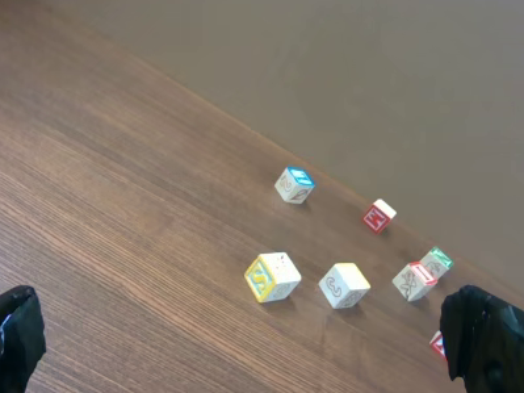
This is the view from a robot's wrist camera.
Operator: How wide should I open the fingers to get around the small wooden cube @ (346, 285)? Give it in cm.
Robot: 4.0 cm
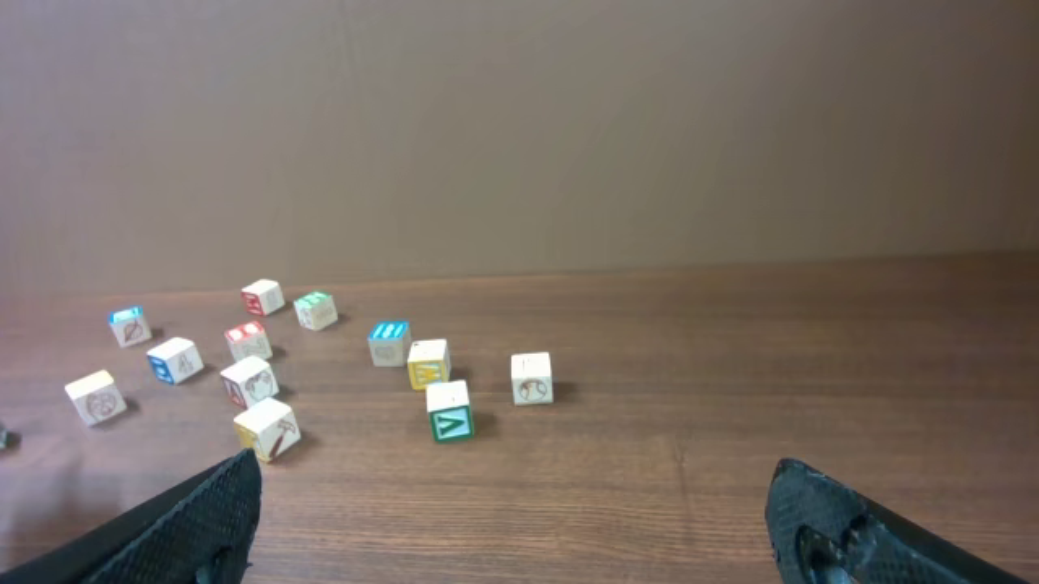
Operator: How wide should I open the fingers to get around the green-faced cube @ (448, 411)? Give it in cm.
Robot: 2.8 cm
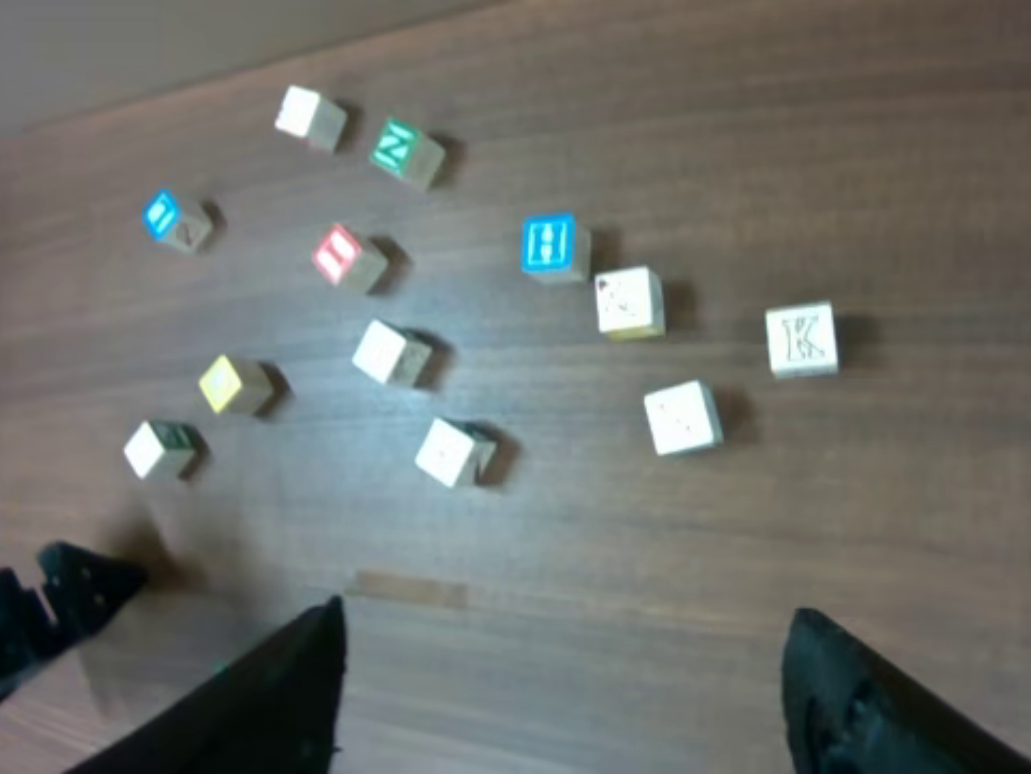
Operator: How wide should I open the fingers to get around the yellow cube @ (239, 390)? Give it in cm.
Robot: 4.2 cm
